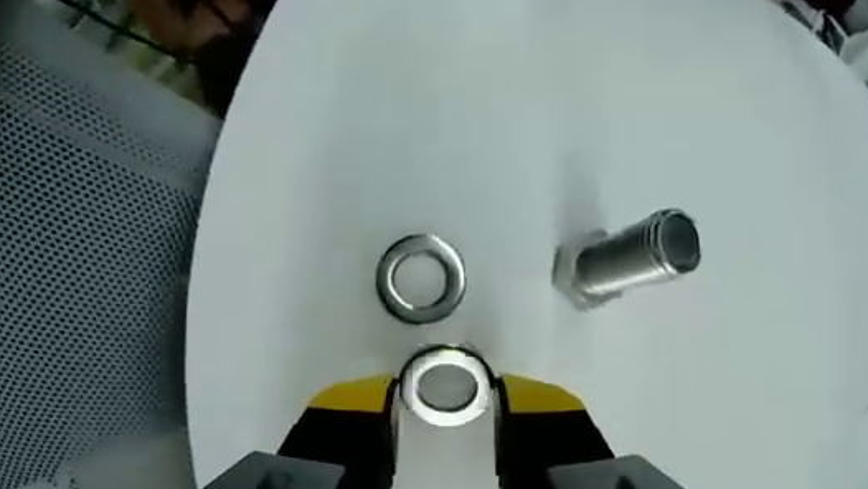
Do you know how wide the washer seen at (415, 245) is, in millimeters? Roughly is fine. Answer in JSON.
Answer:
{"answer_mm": 36}
